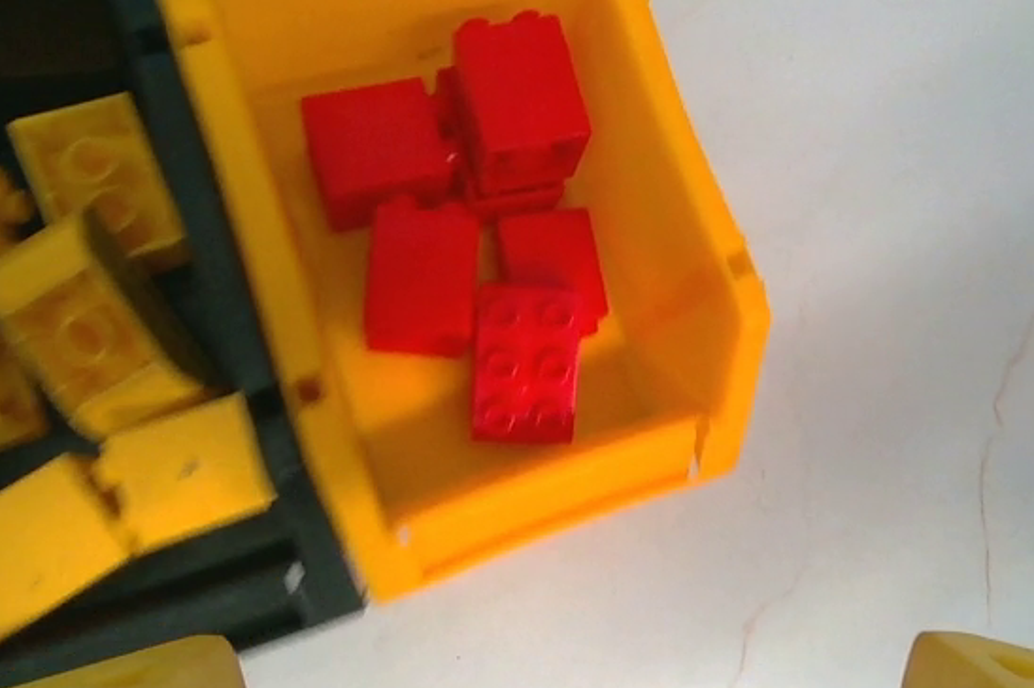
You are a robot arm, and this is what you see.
Which side of the image would the yellow bin at pixel (x=719, y=287) move toward on its way to the red legos, the left or the right? left
Does one of the red legos measure less than 5 centimetres in width? yep
